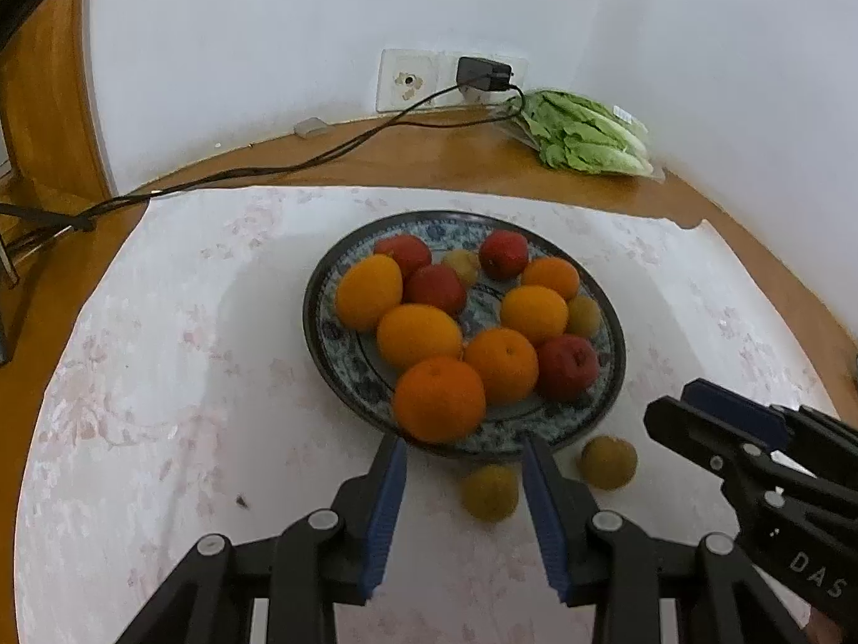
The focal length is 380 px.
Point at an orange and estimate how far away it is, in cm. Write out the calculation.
Pixel: (437, 402)
Edge pixels: (392, 411), (483, 390)
Size in the image = sqrt((483 - 392)^2 + (411 - 390)^2) = 93 px
Physical size: about 3.5 cm
Depth = focal length * physical size / size in the image = 380 * 3.5 / 93 = 14.3 cm
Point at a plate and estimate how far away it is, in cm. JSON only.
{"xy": [346, 357], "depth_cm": 17.4}
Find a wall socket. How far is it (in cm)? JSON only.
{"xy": [409, 75], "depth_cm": 39.2}
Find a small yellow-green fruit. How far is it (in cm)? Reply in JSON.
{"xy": [607, 464], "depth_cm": 15.4}
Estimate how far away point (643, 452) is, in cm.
18.4
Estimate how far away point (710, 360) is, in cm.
24.1
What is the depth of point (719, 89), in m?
0.39
